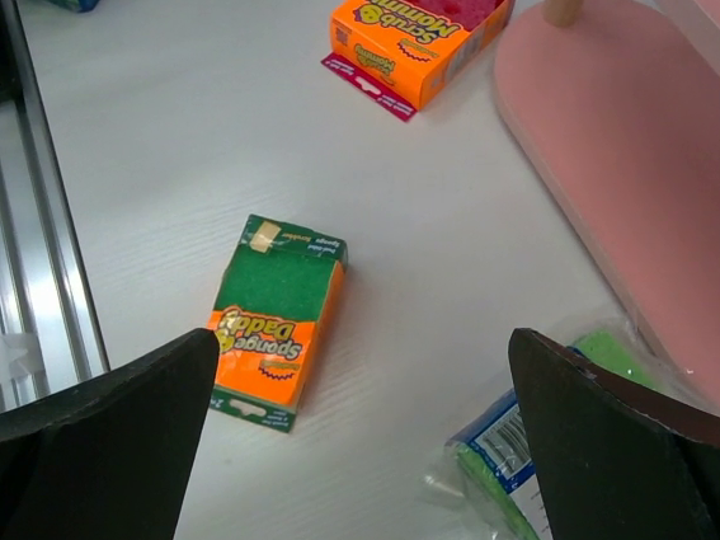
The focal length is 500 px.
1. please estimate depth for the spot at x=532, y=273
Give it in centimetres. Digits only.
37.4
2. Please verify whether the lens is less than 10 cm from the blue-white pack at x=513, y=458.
Nope
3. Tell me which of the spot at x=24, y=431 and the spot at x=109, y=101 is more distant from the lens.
spot at x=109, y=101
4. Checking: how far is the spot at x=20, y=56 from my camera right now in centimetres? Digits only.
46.1
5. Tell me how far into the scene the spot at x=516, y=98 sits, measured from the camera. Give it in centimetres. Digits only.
39.7
